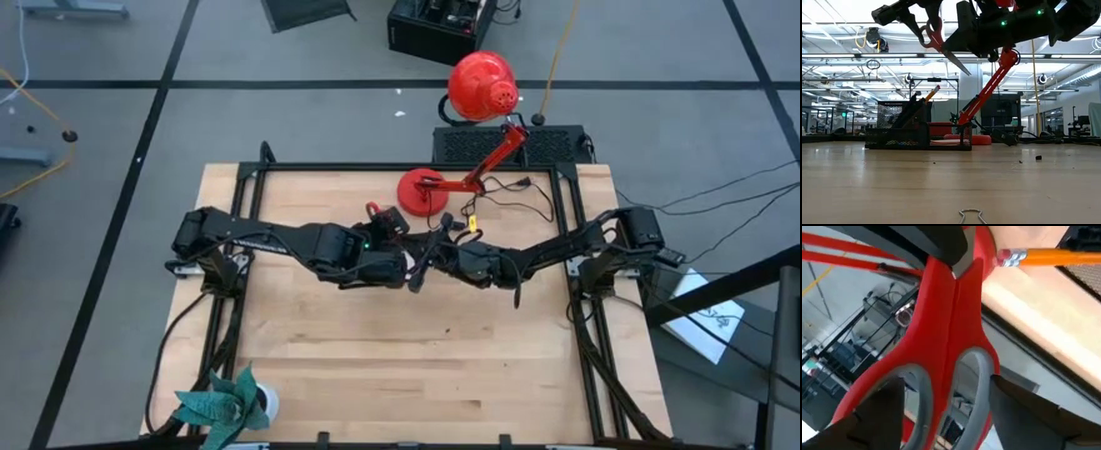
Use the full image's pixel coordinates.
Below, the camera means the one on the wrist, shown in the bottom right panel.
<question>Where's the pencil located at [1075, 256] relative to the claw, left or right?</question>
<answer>right</answer>
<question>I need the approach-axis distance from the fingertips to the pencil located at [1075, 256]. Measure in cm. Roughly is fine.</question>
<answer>9 cm</answer>
